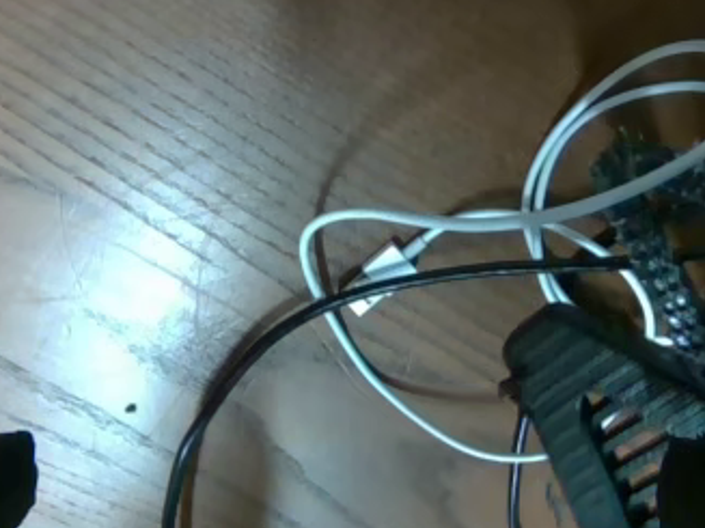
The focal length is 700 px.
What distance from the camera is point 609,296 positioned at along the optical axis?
24.9 cm

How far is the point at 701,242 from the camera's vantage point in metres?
0.24

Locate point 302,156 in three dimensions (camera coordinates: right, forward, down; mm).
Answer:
(-16, 227, -35)

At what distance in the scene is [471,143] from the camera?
0.746ft

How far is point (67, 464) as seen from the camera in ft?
0.86

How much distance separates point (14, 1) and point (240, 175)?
8.6 cm

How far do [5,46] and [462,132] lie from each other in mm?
145

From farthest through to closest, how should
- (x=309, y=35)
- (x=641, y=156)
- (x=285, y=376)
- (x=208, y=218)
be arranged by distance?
(x=285, y=376) > (x=208, y=218) > (x=309, y=35) > (x=641, y=156)

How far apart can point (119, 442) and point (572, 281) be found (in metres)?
0.17

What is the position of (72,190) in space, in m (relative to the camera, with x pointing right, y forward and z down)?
(-0.092, 0.227, -0.024)

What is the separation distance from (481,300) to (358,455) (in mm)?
76

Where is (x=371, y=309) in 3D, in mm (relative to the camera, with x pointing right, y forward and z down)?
(7, 247, 16)

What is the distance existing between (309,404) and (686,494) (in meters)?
0.17

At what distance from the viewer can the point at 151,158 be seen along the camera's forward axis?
0.22 m

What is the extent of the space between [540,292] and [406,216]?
0.06 metres

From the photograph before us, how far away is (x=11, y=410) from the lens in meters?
0.26

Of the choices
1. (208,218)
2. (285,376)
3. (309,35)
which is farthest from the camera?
(285,376)

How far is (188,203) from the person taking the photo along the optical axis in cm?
23.1

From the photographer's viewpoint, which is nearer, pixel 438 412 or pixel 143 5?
pixel 143 5

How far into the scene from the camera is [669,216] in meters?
0.23

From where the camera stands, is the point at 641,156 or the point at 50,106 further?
the point at 50,106

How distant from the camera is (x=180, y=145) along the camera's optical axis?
0.732 ft

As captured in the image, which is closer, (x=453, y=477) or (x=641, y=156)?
(x=641, y=156)
